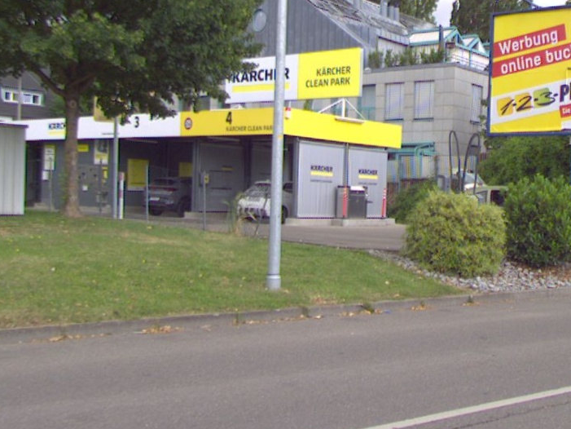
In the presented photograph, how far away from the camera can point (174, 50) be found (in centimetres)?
1375

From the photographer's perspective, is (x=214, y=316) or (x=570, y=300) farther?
(x=570, y=300)

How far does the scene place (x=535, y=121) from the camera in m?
17.1

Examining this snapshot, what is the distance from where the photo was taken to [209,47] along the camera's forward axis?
45.4 ft

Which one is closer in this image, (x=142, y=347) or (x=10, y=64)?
(x=142, y=347)

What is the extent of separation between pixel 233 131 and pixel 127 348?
1923cm

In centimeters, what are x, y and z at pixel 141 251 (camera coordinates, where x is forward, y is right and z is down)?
(1170, -202, 51)

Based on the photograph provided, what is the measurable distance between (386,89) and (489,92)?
78.4ft

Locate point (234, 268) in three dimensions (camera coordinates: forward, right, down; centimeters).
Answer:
(1146, -70, 73)

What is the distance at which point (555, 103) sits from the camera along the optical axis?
16836 millimetres

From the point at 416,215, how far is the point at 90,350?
748 cm

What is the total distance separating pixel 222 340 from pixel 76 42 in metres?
6.53

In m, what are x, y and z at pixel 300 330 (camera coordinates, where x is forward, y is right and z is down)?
(8.98, 0.17, 1.24)

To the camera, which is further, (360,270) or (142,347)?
(360,270)

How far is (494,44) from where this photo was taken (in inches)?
698

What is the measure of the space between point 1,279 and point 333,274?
4612 mm

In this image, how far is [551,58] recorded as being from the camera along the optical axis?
55.4 feet

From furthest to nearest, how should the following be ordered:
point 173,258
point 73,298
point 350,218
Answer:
1. point 350,218
2. point 173,258
3. point 73,298

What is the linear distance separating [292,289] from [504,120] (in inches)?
349

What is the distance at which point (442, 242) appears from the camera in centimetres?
1314

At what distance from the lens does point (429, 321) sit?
387 inches

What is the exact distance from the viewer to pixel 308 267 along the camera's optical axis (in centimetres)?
1217

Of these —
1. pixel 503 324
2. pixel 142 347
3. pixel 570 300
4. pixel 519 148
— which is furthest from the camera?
pixel 519 148
